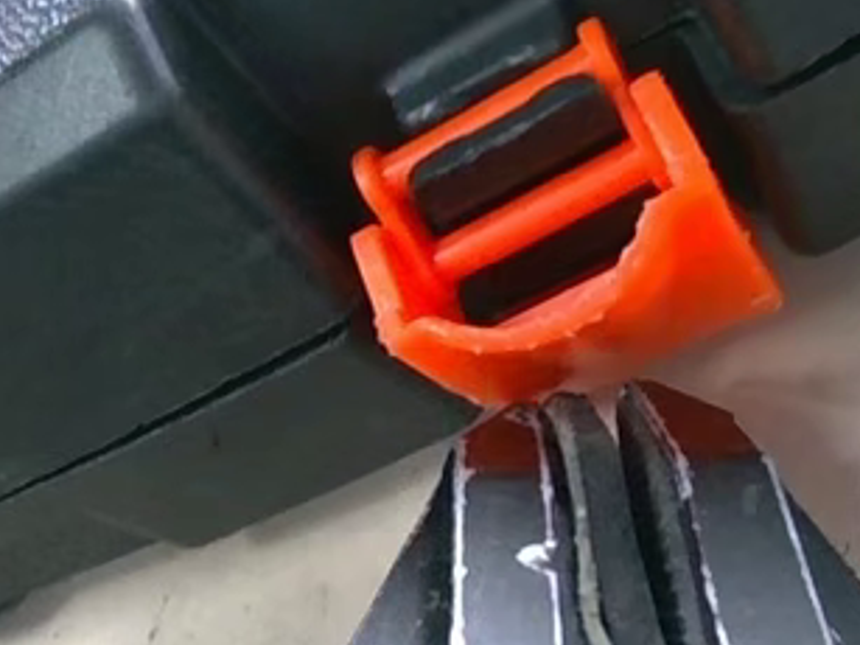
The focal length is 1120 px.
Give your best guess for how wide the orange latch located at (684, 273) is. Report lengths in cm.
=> 2.7 cm
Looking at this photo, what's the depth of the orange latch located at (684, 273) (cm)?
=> 8.0 cm
